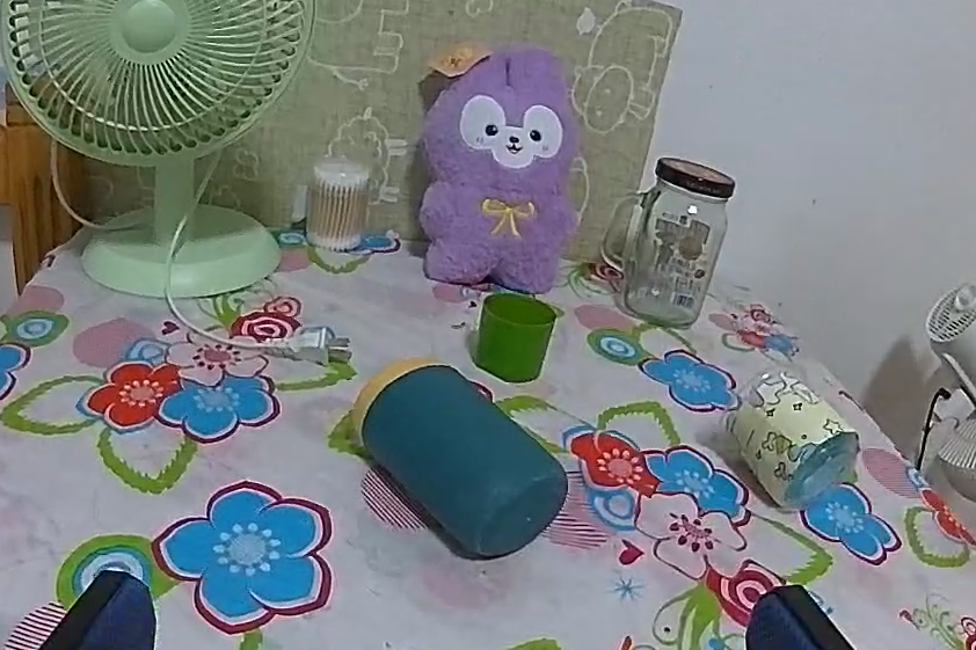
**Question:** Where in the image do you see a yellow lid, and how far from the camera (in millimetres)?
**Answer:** (373,391), 369 mm

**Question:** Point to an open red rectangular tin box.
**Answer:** open red rectangular tin box not visible

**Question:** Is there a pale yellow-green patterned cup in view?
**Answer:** yes

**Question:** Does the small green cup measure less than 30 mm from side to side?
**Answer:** no

